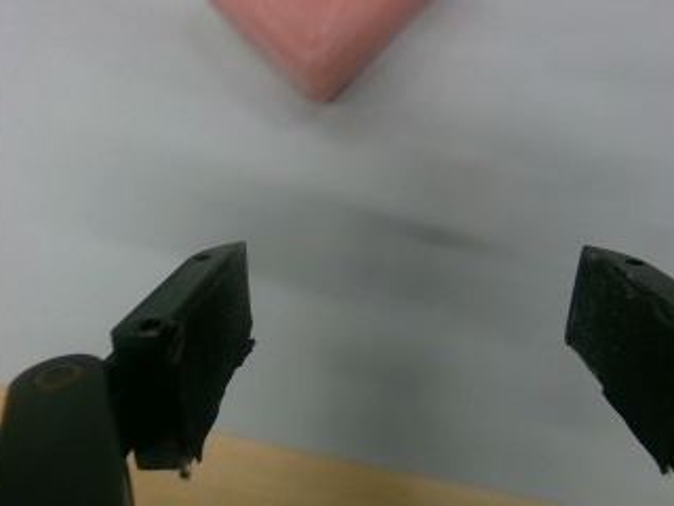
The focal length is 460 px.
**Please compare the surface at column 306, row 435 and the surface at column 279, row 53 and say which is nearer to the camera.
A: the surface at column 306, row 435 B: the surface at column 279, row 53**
B

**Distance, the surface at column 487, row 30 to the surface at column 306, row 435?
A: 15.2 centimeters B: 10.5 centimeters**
A

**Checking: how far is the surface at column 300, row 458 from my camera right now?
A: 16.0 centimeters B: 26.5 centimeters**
A

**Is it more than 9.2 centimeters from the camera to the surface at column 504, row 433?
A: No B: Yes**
B

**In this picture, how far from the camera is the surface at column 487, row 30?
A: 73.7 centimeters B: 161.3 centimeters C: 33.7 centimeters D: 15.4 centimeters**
D

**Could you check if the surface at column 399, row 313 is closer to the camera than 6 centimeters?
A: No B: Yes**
A

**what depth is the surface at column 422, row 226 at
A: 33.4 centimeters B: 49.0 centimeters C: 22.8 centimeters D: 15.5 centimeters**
D

